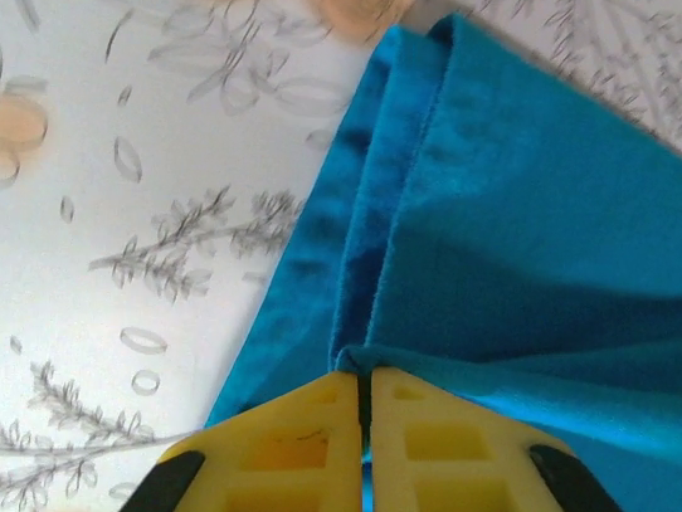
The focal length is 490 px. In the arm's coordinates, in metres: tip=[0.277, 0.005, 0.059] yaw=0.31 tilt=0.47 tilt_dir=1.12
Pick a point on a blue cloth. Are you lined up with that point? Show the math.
Blue cloth: at (498, 243)
Where the gripper would land: (315, 328)
Offset right in the picture ~ 0.054 m
Offset up in the picture ~ 0.020 m
Picture right, in the arm's axes = (cos(yaw), sin(yaw)) = (cos(0.31), sin(0.31)) = (0.952, 0.305)
Picture up, in the arm's axes = (-sin(yaw), cos(yaw)) = (-0.305, 0.952)
Move = offset right * picture right + offset up * picture up = 0.054 * (0.952, 0.305) + 0.020 * (-0.305, 0.952) = (0.045, 0.036) m
Goal = tip + move = (0.277, 0.005) + (0.045, 0.036) = (0.322, 0.041) m
Length of the move = sqrt(0.045**2 + 0.036**2) = 0.058 m
Lined up (within 0.02 m)? 0.058 >= 0.02, so no
